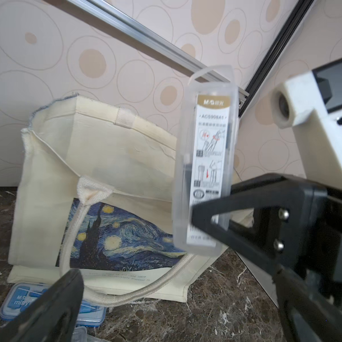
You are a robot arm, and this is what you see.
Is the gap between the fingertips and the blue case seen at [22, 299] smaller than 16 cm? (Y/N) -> N
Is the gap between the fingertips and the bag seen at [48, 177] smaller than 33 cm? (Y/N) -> Y
